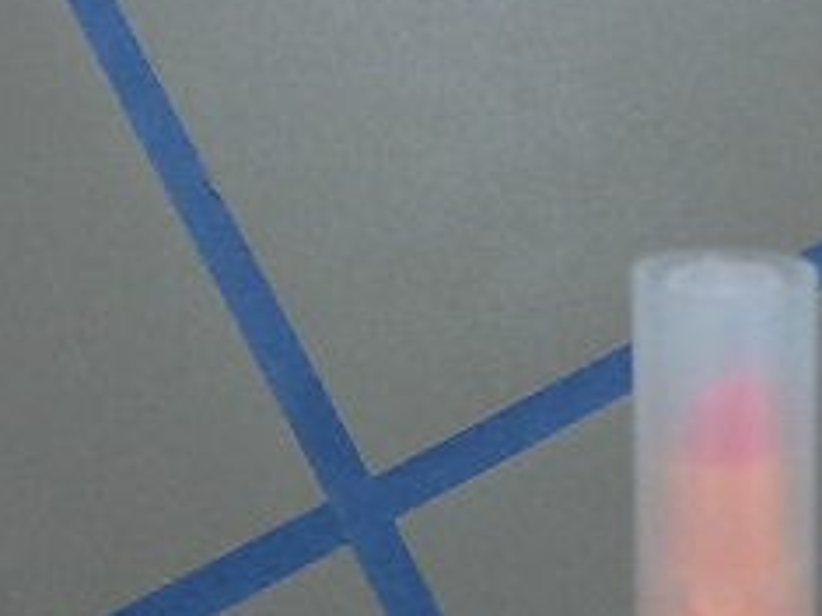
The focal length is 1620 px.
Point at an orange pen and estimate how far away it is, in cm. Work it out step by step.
Position in the image: (725, 316)
Edge pixels: (638, 589), (813, 589)
Size in the image = 813 - 638 = 175 px
Real size ≈ 1.5 cm
Distance from the camera = focal length × real size / size in the image = 1620 × 1.5 / 175 = 13.9 cm
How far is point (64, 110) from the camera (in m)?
0.378
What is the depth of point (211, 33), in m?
0.392
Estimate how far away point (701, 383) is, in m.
0.139
